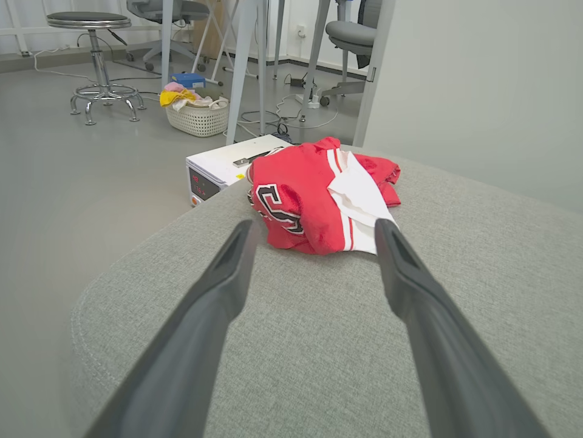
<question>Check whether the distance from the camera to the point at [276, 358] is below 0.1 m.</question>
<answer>no</answer>
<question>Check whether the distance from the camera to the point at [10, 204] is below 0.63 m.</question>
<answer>no</answer>
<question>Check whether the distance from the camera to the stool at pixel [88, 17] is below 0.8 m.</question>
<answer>no</answer>
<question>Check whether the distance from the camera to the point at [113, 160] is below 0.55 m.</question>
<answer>no</answer>
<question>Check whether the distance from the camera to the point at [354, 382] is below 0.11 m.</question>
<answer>no</answer>
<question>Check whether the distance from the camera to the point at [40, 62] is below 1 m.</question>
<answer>no</answer>
